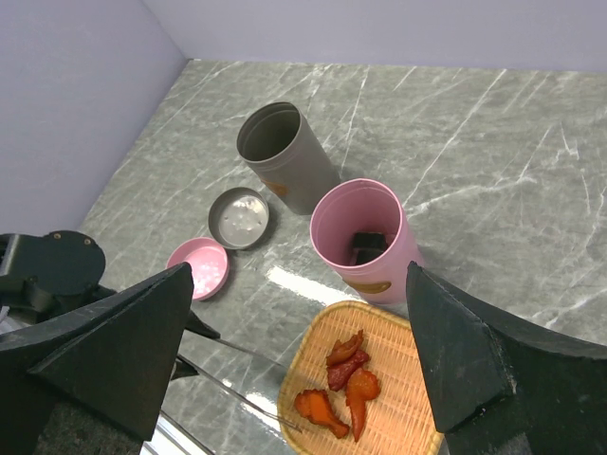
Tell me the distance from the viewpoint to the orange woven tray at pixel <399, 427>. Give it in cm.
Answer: 42.7
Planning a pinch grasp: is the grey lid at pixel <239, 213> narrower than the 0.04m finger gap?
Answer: no
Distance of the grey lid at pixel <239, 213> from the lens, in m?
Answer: 0.662
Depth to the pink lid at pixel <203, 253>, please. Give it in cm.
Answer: 65.9
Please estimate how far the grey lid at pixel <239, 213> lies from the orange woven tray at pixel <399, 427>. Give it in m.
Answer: 0.415
